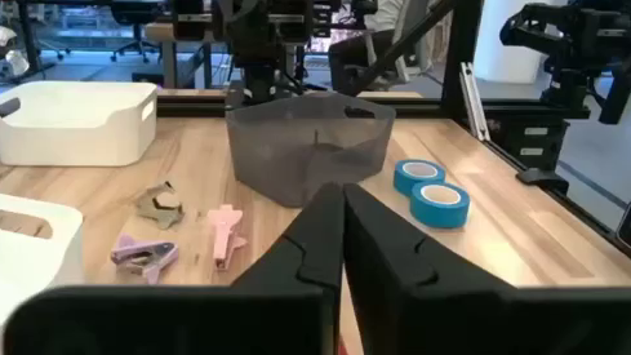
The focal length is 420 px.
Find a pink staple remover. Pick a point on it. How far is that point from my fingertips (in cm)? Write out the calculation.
Where the fingertips would meet: at (343, 201), depth ≈ 11.0 cm
Pink staple remover: at (226, 216), depth ≈ 38.0 cm
Ahead = object depth − fingertip depth = 38.0 − 11.0 = 27.0 cm
Right of the fingertips ≈ -8.1 cm
Down from the fingertips ≈ 6.0 cm
Straight-line distance = √(ahead² + right² + down²) = √(27.0² + (-8.1)² + 6.0²) = 28.8 cm
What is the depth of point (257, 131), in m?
0.551
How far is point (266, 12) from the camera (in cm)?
55.0
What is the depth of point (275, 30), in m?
0.579
